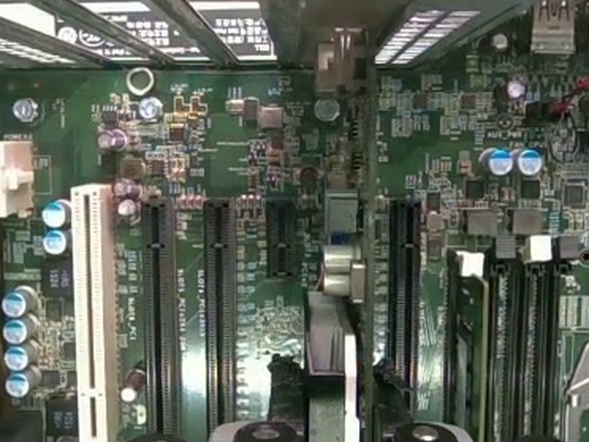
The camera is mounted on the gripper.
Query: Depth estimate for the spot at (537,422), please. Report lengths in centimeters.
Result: 21.6
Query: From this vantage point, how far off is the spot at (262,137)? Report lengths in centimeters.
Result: 20.6
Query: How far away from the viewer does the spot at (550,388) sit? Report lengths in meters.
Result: 0.214
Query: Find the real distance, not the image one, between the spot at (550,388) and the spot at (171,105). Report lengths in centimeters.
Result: 16.0
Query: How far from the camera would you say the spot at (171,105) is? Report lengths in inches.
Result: 8.1
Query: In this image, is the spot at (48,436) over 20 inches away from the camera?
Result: no
